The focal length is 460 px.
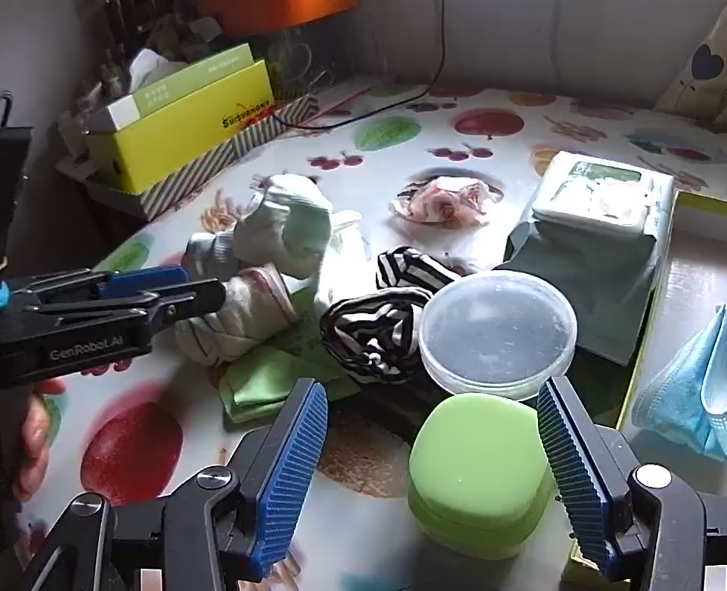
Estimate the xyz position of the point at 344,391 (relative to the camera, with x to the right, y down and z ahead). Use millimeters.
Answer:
(-11, 54, 256)

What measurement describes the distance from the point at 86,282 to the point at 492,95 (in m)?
0.563

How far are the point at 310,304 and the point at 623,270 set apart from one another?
197mm

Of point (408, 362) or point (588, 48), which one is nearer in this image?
point (408, 362)

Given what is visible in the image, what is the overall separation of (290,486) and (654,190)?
27.1cm

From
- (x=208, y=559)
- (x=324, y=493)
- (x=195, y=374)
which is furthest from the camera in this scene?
(x=195, y=374)

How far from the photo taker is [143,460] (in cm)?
24.8

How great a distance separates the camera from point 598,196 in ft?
0.764

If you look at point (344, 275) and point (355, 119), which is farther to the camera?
point (355, 119)

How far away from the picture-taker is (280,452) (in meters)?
0.092

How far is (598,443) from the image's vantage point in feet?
0.273

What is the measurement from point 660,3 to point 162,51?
2.993ft

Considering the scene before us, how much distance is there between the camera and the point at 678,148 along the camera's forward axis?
1.276ft

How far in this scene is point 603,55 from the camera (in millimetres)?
515

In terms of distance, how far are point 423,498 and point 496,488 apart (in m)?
0.025

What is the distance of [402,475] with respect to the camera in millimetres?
212

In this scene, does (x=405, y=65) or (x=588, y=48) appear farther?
(x=405, y=65)

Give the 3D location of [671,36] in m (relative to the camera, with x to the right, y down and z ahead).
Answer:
(0.395, -0.341, 0.428)

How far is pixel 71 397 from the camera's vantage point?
0.992ft

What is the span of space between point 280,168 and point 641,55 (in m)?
0.504

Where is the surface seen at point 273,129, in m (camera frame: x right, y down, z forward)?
(-0.132, -0.229, 0.607)

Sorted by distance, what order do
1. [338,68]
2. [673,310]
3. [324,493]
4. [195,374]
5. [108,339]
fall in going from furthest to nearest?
[338,68] > [195,374] > [673,310] > [324,493] > [108,339]

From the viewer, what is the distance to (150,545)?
69 millimetres
